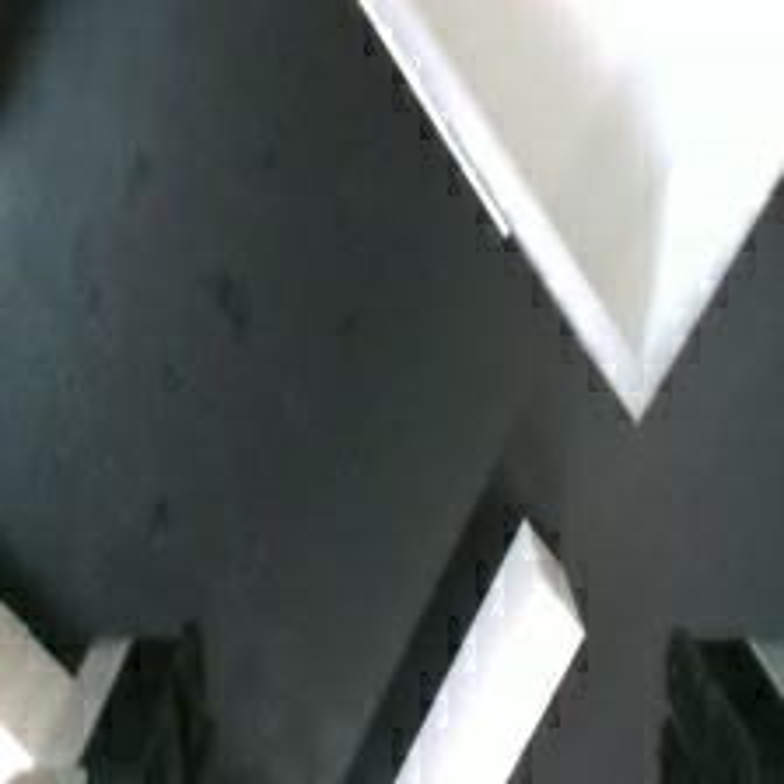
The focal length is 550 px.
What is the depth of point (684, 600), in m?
0.239
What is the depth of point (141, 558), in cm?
23.4
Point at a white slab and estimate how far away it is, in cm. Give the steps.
Position in the image: (526, 631)
Opposite edges: (459, 651), (549, 696)
Size in the image = √((549 − 459)² + (696 − 651)²) = 101 px
Real size ≈ 4.1 cm
Distance from the camera = focal length × real size ÷ size in the image = 550 × 4.1 ÷ 101 = 22.3 cm
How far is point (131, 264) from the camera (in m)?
0.214
